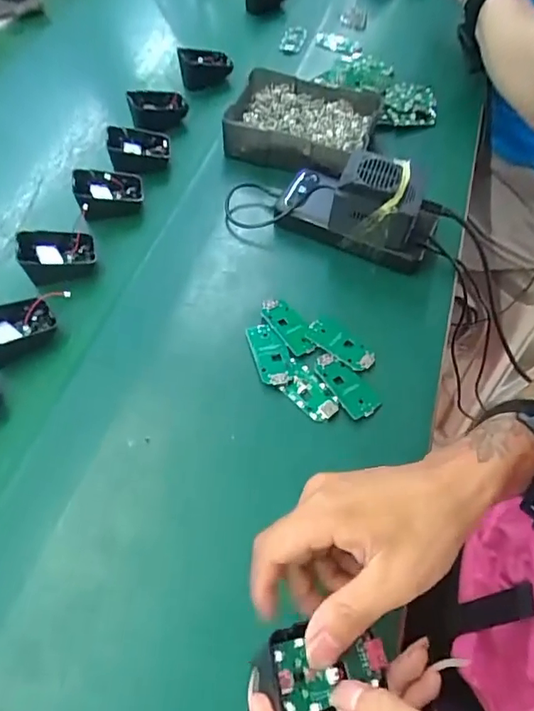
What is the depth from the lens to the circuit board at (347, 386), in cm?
42.5
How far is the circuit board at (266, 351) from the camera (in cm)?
43.7
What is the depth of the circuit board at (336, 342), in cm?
44.5
